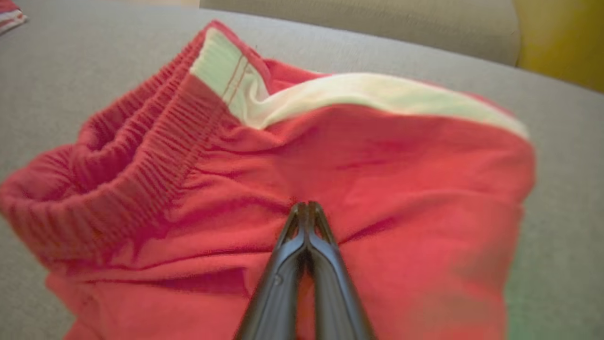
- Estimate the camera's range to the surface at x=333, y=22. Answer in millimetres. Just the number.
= 359
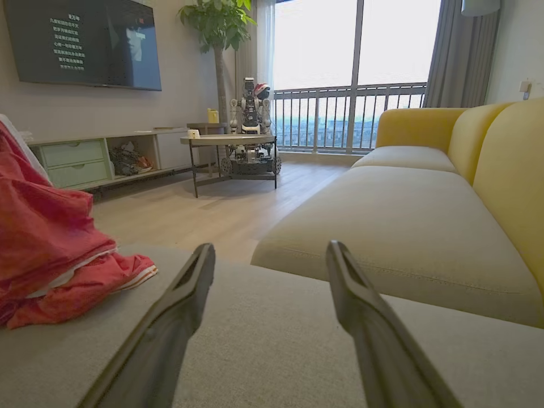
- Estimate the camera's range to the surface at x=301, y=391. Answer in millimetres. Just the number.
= 217
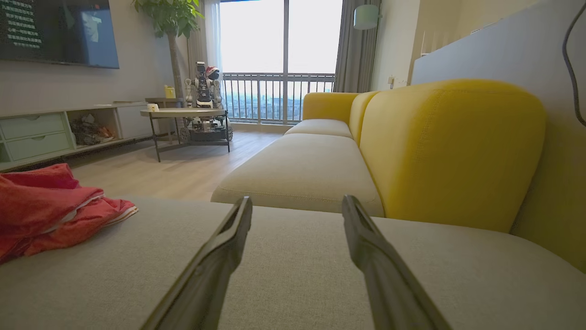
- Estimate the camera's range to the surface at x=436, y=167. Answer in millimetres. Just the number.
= 544
